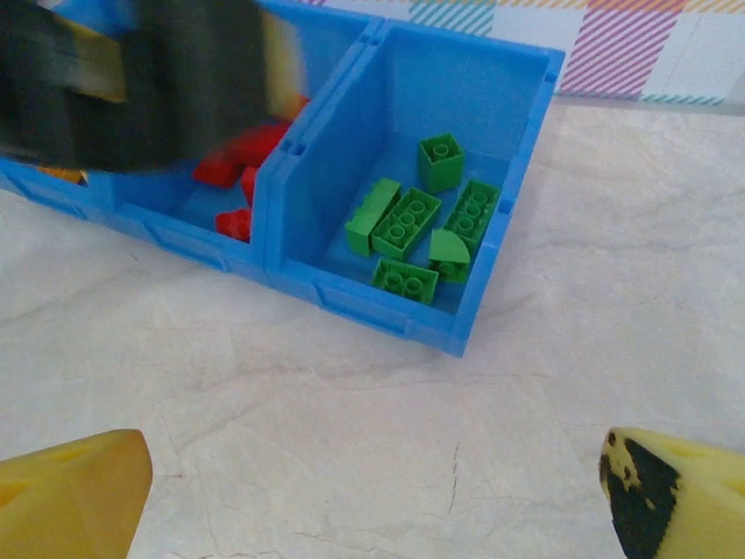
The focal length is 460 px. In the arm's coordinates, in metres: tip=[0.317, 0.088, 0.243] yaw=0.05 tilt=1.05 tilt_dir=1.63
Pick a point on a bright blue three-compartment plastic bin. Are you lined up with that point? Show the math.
Bright blue three-compartment plastic bin: pixel (361, 309)
Where the gripper would land if it went straight down: (382, 542)
Error right in the picture: about -0.012 m
Error up in the picture: about 0.141 m
Picture right, in the arm's axes = (cos(yaw), sin(yaw)) = (cos(0.05), sin(0.05)) = (0.999, 0.050)
Picture up, in the arm's axes = (-sin(yaw), cos(yaw)) = (-0.050, 0.999)
Move = error right * picture right + error up * picture up = -0.012 * (0.999, 0.050) + 0.141 * (-0.050, 0.999) = (-0.019, 0.140) m
Goal = tip + move = (0.317, 0.088) + (-0.019, 0.140) = (0.298, 0.228) m
Length of the move = sqrt((-0.019)^2 + 0.140^2) = 0.141 m
Lined up (within 0.02 m)? 0.141 >= 0.02, so no
